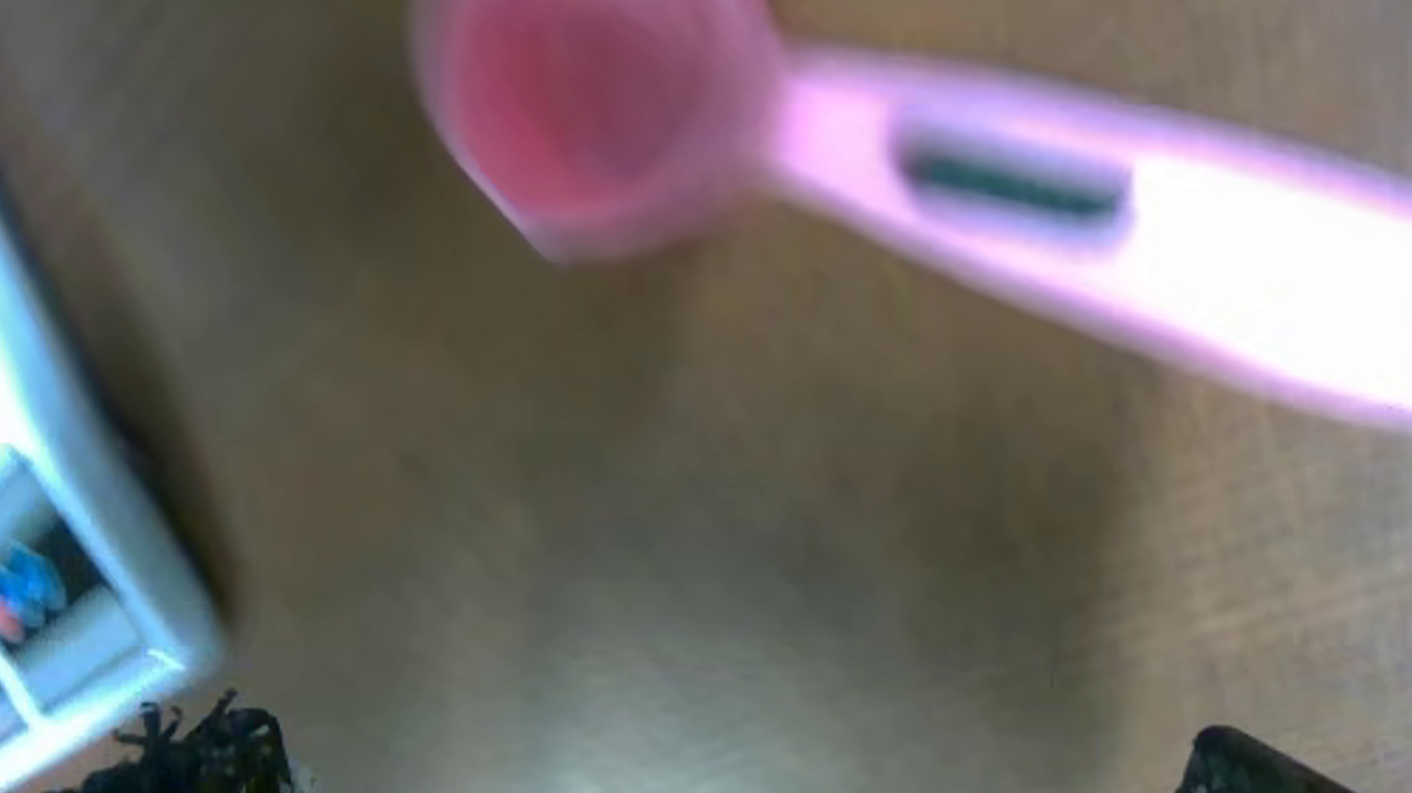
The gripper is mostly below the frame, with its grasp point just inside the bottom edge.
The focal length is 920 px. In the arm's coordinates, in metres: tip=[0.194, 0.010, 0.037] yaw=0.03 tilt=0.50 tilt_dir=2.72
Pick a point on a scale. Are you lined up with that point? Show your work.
Scale: pixel (32, 619)
Where the gripper would land: (890, 598)
Gap right in the picture ~ -0.211 m
Gap up in the picture ~ -0.041 m
Picture right, in the arm's axes = (cos(yaw), sin(yaw)) = (cos(0.03), sin(0.03)) = (1.000, 0.030)
Picture up, in the arm's axes = (-sin(yaw), cos(yaw)) = (-0.030, 1.000)
Move = gap right * picture right + gap up * picture up = -0.211 * (1.000, 0.030) + (-0.041) * (-0.030, 1.000) = (-0.210, -0.047) m
New position = tip + move = (0.194, 0.010) + (-0.210, -0.047) = (-0.016, -0.037) m
Distance to move = sqrt((-0.210)**2 + (-0.047)**2) = 0.215 m
Lined up (within 0.02 m)? 0.215 >= 0.02, so no
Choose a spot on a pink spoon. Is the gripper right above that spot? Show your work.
Pink spoon: pixel (1238, 252)
Where the gripper would land: (890, 598)
Gap right in the picture ~ 0.041 m
Gap up in the picture ~ 0.052 m
Picture right, in the arm's axes = (cos(yaw), sin(yaw)) = (cos(0.03), sin(0.03)) = (1.000, 0.030)
Picture up, in the arm's axes = (-sin(yaw), cos(yaw)) = (-0.030, 1.000)
Move = gap right * picture right + gap up * picture up = 0.041 * (1.000, 0.030) + 0.052 * (-0.030, 1.000) = (0.039, 0.053) m
New position = tip + move = (0.194, 0.010) + (0.039, 0.053) = (0.233, 0.063) m
Distance to move = sqrt(0.039**2 + 0.053**2) = 0.066 m
Lined up (within 0.02 m)? 0.066 >= 0.02, so no
